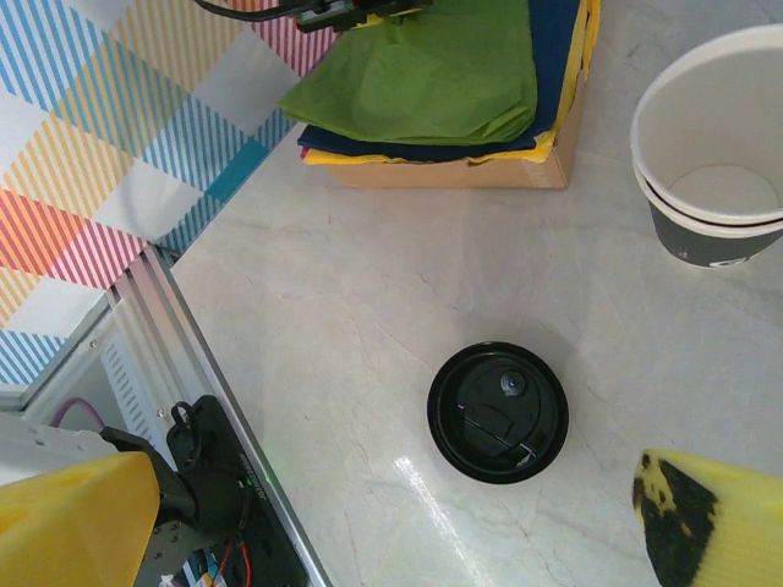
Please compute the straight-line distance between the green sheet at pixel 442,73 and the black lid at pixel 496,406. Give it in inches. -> approx 10 in
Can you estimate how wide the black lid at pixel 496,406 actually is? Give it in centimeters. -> It measures about 9 cm.
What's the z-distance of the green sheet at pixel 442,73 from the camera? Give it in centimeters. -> The green sheet at pixel 442,73 sits about 36 cm away.
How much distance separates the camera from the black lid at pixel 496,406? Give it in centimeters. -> It's about 33 cm away.
